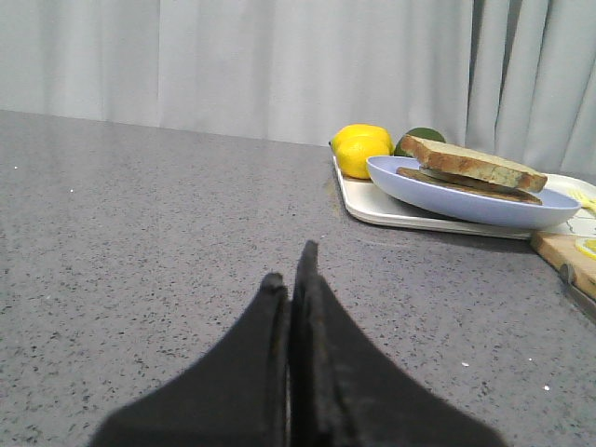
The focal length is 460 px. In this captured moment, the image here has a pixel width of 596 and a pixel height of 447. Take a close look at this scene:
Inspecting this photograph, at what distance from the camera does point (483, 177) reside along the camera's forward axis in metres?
0.46

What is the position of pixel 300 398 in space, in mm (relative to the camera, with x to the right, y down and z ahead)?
(0, 37, 86)

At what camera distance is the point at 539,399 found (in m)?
0.24

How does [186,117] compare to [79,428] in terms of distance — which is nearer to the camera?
[79,428]

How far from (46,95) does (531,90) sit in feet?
2.63

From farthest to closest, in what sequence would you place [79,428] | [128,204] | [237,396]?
[128,204] → [79,428] → [237,396]

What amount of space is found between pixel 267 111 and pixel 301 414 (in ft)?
2.35

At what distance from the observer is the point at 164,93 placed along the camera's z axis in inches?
29.58

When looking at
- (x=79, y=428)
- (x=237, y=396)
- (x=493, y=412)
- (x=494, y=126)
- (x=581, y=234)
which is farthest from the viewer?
(x=494, y=126)

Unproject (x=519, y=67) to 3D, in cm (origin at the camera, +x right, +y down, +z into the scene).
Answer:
(35.9, -22.1, 75.1)

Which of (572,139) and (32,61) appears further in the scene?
(572,139)

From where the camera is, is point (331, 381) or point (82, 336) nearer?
point (331, 381)

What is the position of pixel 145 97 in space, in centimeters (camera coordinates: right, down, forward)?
(-25.1, -17.3, 75.3)

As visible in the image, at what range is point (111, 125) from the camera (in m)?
0.75

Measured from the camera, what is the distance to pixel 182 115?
0.77 metres

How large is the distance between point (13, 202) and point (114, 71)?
1.267 feet

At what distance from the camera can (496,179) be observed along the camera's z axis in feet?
1.50

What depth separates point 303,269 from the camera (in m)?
0.12

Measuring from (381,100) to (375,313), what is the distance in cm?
53.2

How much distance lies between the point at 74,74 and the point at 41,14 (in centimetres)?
9.7

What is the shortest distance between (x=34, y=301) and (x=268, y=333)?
24.8cm

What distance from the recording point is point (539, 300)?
35.0 centimetres

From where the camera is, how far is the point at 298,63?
744 millimetres
